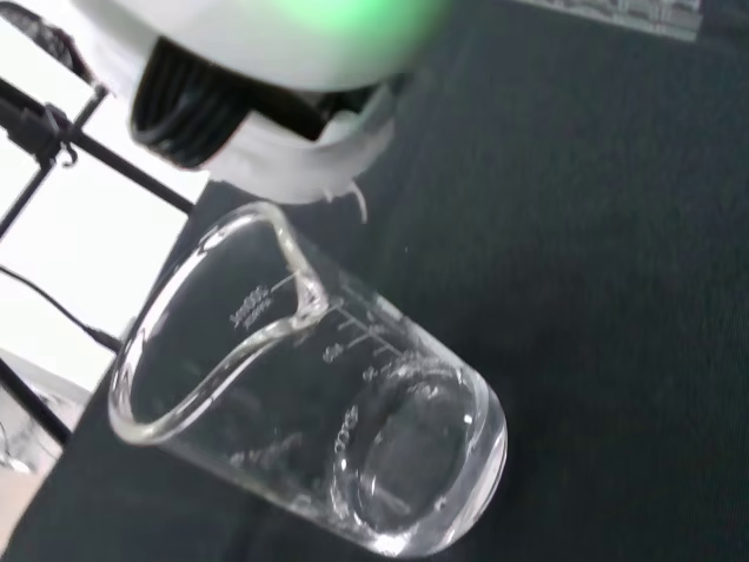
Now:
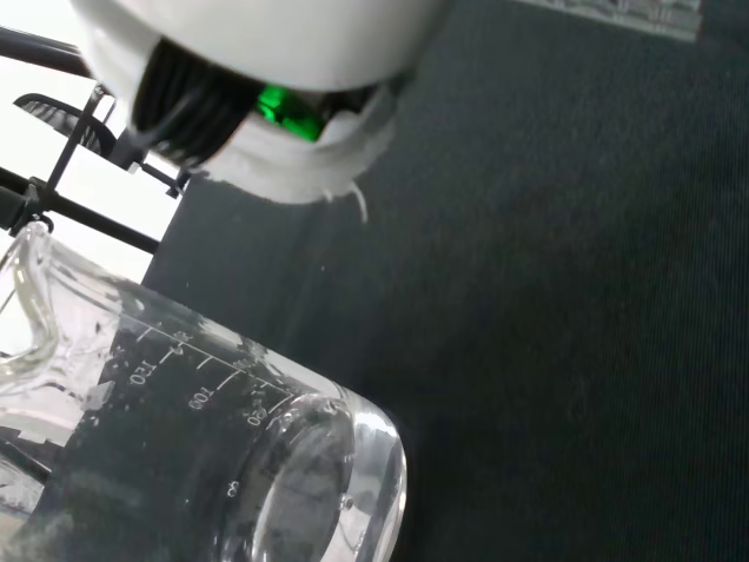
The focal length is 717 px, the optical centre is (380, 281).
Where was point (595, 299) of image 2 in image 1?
[681, 315]
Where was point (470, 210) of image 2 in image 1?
[559, 222]
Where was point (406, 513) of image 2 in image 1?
[506, 464]
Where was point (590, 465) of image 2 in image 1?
[675, 439]
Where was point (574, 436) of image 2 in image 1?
[661, 417]
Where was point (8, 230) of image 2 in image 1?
[32, 156]
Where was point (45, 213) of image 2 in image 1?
[71, 145]
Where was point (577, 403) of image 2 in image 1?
[665, 392]
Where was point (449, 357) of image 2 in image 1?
[542, 343]
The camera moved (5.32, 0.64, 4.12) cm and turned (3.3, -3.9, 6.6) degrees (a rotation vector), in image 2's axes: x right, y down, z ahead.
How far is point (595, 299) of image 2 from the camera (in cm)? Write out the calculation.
Match in image 1: (681, 315)
Lens distortion: small
Without the rotation = (681, 315) rotated by (-3.3, 3.9, -6.6) degrees = (746, 319)
Shift in x = 746 - 595 = 151 px
Pixels from centre = 746 - 380 = 366 px
Depth = (focal length * move right - pixels from centre * move ahead) / shift = (717 * 5.32 - 366 * 4.12) / 151 = (3814.44 - 1507.92) / 151 = 2306.52 / 151 = 15.3 cm
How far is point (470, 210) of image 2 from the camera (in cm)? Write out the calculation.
Match in image 1: (559, 222)
Lens distortion: small
Without the rotation = (559, 222) rotated by (-3.3, 3.9, -6.6) degrees = (605, 239)
Shift in x = 605 - 470 = 135 px
Pixels from centre = 605 - 380 = 225 px
Depth = (focal length * move right - pixels from centre * move ahead) / shift = (717 * 5.32 - 225 * 4.12) / 135 = (3814.44 - 927) / 135 = 2887.44 / 135 = 21.4 cm
